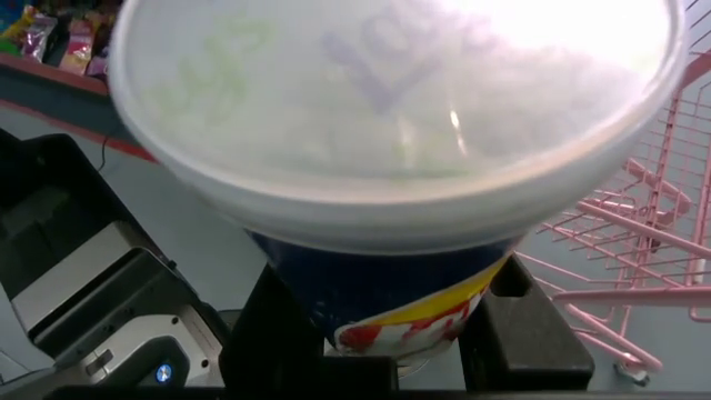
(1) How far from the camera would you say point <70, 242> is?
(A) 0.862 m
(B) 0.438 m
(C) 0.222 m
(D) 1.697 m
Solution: (B) 0.438 m
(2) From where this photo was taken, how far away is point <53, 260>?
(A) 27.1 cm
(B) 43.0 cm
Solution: (B) 43.0 cm
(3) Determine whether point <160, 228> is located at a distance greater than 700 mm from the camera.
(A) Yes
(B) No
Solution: (A) Yes
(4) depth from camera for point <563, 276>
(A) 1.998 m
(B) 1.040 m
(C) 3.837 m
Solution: (B) 1.040 m
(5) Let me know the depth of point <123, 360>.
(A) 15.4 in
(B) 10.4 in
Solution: (A) 15.4 in
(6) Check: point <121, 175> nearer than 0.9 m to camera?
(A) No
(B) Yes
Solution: (A) No
